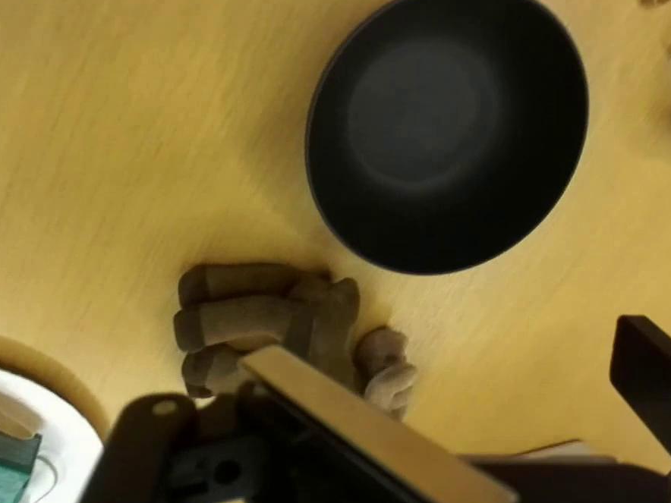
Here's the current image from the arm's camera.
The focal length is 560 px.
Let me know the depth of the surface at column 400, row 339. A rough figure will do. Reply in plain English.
The surface at column 400, row 339 sits about 45 centimetres away.
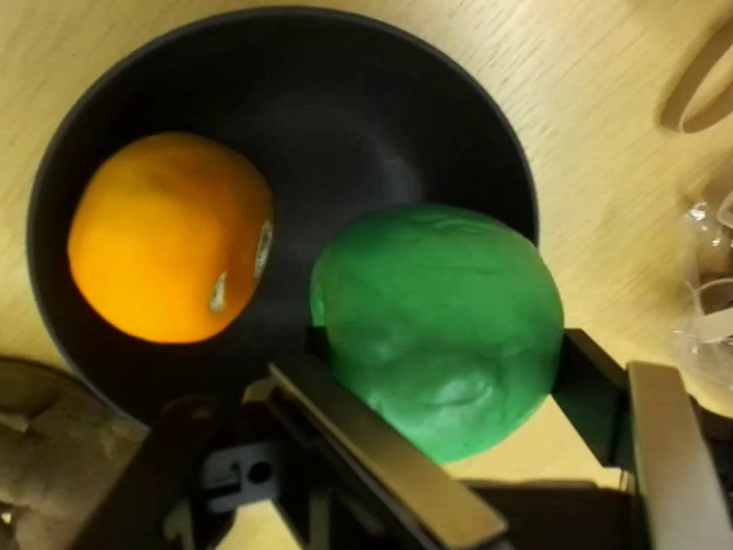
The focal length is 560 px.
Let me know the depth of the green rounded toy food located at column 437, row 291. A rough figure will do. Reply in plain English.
The green rounded toy food located at column 437, row 291 sits about 15 centimetres away.
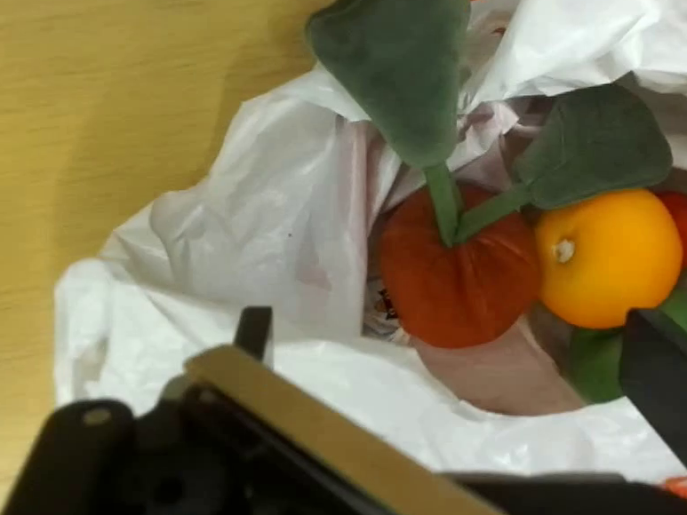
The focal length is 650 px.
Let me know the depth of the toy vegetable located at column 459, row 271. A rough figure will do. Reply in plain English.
The toy vegetable located at column 459, row 271 sits about 31 centimetres away.
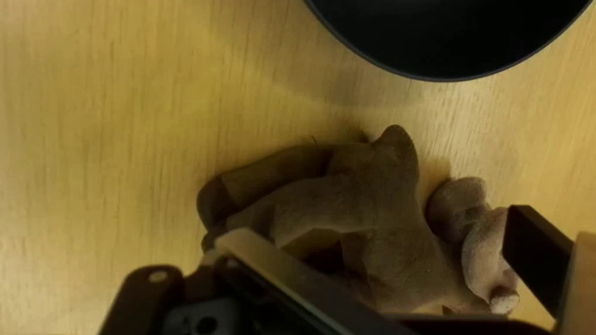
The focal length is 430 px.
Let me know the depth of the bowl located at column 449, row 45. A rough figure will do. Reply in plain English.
The bowl located at column 449, row 45 sits about 21 centimetres away.
